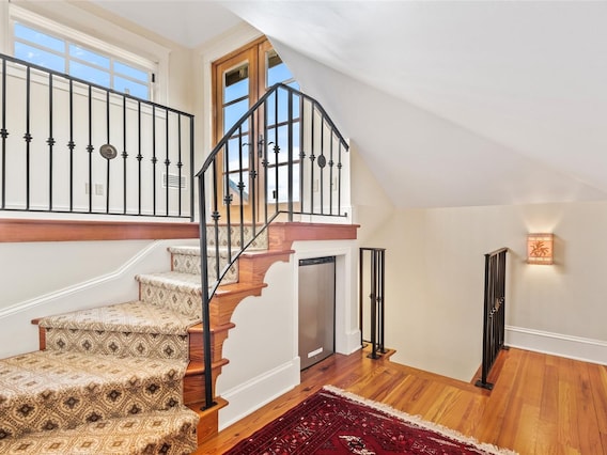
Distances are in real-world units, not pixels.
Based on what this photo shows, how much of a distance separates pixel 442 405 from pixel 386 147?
6.66 feet

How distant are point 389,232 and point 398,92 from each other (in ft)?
6.70

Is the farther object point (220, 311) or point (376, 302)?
point (376, 302)

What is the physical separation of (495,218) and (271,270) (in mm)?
2462

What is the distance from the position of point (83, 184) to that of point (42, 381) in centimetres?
215

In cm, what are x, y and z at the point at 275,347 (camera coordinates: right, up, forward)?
(-19, -82, 214)

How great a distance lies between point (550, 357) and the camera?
9.29 ft

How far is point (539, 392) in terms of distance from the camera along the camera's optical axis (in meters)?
2.20

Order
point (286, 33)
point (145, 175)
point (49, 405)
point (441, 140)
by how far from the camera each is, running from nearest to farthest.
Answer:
point (49, 405), point (286, 33), point (441, 140), point (145, 175)

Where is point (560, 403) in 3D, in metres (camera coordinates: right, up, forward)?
(1.70, -1.16, 2.06)

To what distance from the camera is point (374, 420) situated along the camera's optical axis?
185cm

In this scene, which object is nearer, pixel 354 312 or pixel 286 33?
pixel 286 33

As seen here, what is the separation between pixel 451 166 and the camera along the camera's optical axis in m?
2.70

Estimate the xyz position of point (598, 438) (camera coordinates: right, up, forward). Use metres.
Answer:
(1.63, -1.17, 1.71)

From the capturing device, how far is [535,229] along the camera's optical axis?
9.77 feet

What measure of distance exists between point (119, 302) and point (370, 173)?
2.51 meters

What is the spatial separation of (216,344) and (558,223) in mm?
3140

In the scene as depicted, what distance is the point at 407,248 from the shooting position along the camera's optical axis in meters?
3.78

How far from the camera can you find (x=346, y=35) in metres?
1.53

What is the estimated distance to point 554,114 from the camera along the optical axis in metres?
1.40

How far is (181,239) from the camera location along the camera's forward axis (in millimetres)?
2936

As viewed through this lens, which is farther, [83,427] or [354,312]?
[354,312]

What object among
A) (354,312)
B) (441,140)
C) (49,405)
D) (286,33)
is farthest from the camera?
(354,312)
